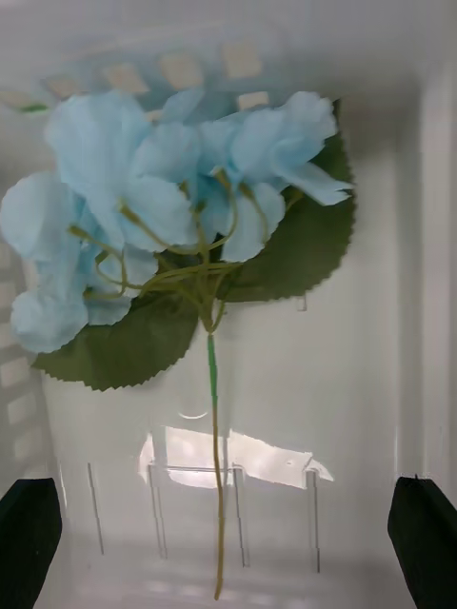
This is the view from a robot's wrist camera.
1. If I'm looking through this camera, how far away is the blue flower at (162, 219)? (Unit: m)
0.153 m
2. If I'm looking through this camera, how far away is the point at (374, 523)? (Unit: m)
0.228 m
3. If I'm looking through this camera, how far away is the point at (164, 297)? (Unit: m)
0.225 m
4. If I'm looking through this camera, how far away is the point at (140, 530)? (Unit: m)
0.265 m
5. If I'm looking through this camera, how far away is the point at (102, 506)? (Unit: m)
0.268 m
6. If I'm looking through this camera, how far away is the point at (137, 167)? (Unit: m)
0.146 m
